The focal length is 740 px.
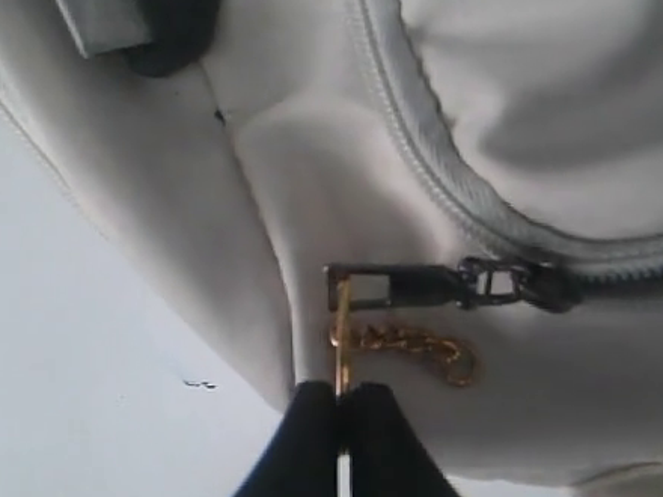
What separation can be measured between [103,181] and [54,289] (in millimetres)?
209

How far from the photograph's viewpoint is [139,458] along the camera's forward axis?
322 millimetres

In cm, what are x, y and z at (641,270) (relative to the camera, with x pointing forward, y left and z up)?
(13.9, -5.7, -0.4)

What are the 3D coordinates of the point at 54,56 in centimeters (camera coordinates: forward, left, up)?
(14.5, 5.4, 3.7)

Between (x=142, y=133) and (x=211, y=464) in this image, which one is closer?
(x=142, y=133)

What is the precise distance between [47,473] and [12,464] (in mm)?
18

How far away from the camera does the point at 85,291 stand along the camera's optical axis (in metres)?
0.330

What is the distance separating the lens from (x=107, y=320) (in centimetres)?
32.7

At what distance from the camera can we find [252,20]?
0.511 feet

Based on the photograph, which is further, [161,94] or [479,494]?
[479,494]

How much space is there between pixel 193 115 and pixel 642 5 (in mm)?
89

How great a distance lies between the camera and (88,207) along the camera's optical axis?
146 mm

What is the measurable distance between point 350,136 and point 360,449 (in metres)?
0.078

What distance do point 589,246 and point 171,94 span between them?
9.0 cm

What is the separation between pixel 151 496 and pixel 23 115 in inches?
8.63

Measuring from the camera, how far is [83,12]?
0.477ft

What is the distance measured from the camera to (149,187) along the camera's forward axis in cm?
14.6

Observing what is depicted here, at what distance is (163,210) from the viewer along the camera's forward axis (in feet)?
0.478

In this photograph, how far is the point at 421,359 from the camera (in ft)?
0.502

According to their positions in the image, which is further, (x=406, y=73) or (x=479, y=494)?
(x=479, y=494)

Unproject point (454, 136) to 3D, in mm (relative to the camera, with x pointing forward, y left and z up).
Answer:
(142, -24, 22)
